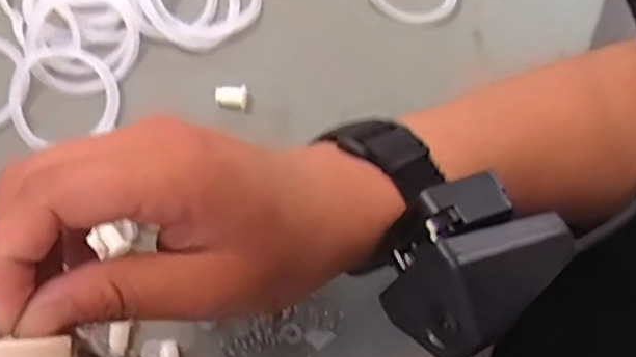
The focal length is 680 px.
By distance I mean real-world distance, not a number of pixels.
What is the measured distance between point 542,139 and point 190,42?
0.588 ft

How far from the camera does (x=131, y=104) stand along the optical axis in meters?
0.344

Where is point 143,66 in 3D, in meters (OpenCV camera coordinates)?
(-0.093, -0.059, 0.350)

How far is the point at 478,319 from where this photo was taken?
20.8cm

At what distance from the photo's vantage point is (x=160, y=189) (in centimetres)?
17.9

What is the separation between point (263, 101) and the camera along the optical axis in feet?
1.166

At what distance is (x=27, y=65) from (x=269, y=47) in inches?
5.09

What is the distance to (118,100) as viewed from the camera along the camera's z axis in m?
0.341

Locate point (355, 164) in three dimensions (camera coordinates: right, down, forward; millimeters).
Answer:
(12, -6, 244)

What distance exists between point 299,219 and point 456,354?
5.9 centimetres

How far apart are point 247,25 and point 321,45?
4.3cm

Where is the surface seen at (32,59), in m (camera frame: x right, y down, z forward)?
(-0.151, -0.062, 0.340)

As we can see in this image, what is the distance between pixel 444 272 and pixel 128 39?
219 millimetres

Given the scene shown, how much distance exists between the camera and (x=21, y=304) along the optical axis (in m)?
0.175

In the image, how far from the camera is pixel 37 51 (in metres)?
0.340

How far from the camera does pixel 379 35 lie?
14.97 inches

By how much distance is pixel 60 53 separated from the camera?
1.122 feet

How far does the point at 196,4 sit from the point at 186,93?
5.5cm
